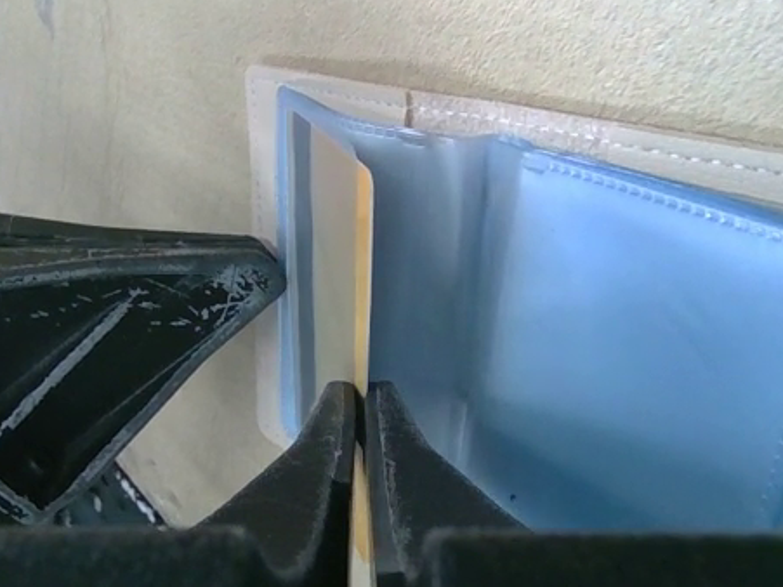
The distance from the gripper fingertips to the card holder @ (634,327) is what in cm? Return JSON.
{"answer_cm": 5.4}

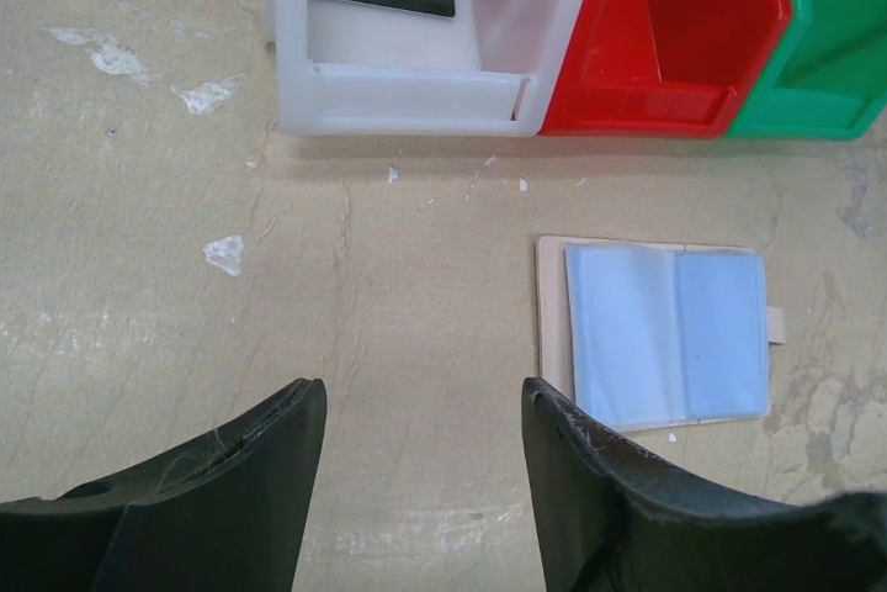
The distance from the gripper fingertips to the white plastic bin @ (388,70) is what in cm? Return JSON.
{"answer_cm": 13.3}

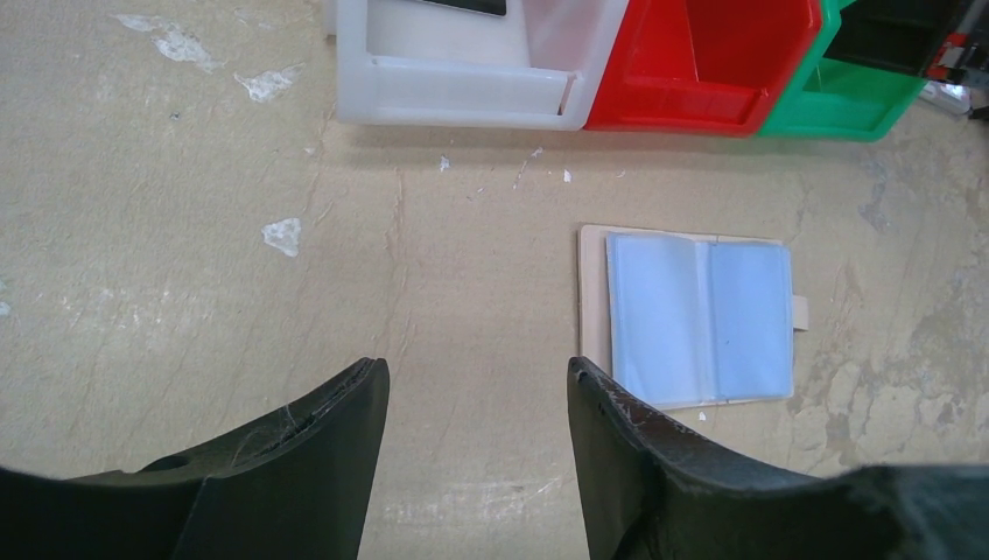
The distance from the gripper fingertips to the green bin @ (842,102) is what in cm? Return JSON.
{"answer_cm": 30.3}

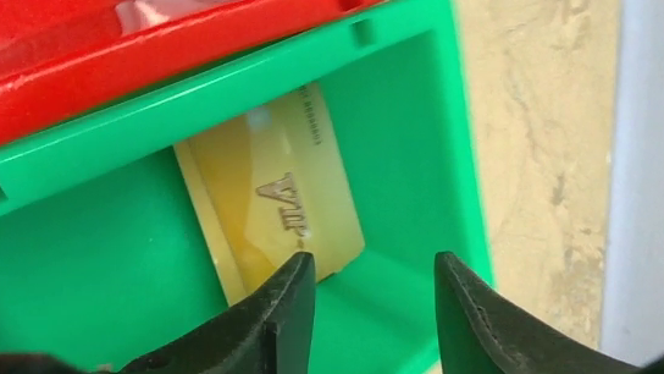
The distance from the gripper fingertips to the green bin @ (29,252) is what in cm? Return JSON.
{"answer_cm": 10.9}

